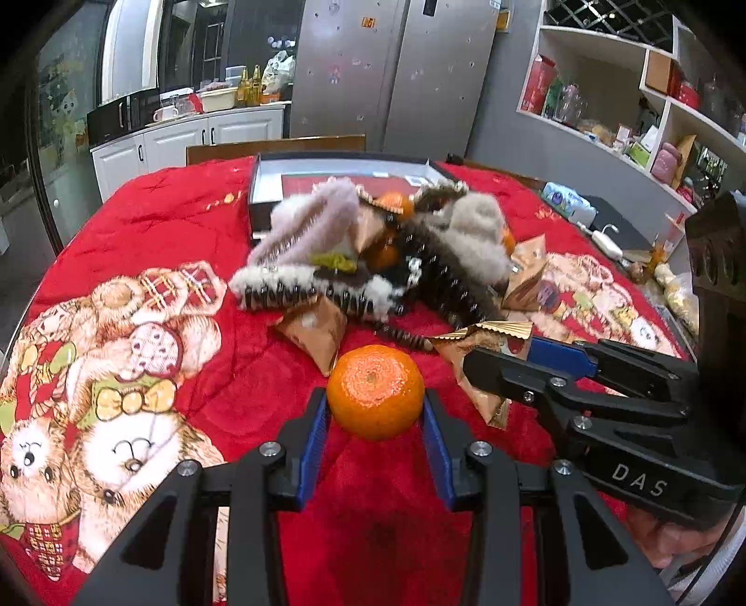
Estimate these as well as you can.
The real-world distance between the red cartoon-print cloth at pixel (141, 327) and the dark open box at pixel (344, 169) is approximately 40 centimeters.
The true width of the orange tangerine at pixel (376, 397) is 4 centimeters.
The range from the camera to the red cartoon-print cloth at pixel (141, 327) is 17 centimeters.
The camera is separated from the dark open box at pixel (344, 169) by 44 centimeters.
Seen from the camera, the orange tangerine at pixel (376, 397) lies at a depth of 10 centimeters.
